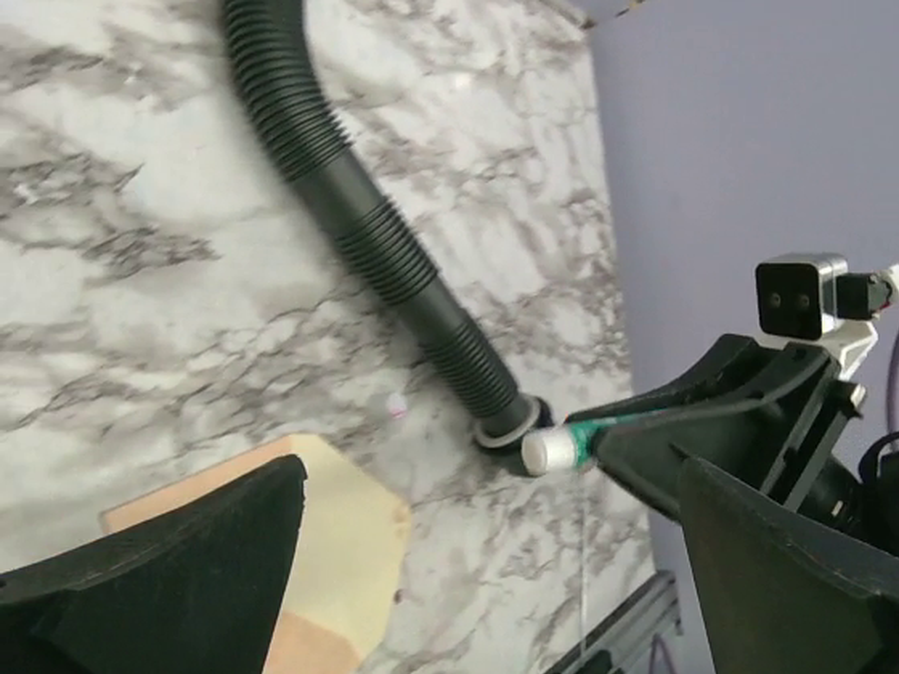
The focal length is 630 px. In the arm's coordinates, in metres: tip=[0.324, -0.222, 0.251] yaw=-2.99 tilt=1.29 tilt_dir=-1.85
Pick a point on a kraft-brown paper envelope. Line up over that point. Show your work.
Kraft-brown paper envelope: pixel (344, 578)
Going straight down, the gripper lands at: (66, 490)
Gap right in the image ≈ 0.167 m
Gap up in the image ≈ -0.052 m
Image right, in the arm's axes = (cos(yaw), sin(yaw)) = (cos(-2.99), sin(-2.99)) = (-0.989, -0.151)
Image up, in the arm's axes = (-sin(yaw), cos(yaw)) = (0.151, -0.989)
Move = gap right × image right + gap up × image up = 0.167 × (-0.989, -0.151) + (-0.052) × (0.151, -0.989) = (-0.173, 0.026) m
Target = tip + move = (0.324, -0.222) + (-0.173, 0.026) = (0.151, -0.196) m
Distance to move = √((-0.173)² + 0.026²) = 0.175 m
Lined up to begin with (within 0.02 m)? 0.175 ≥ 0.02, so no
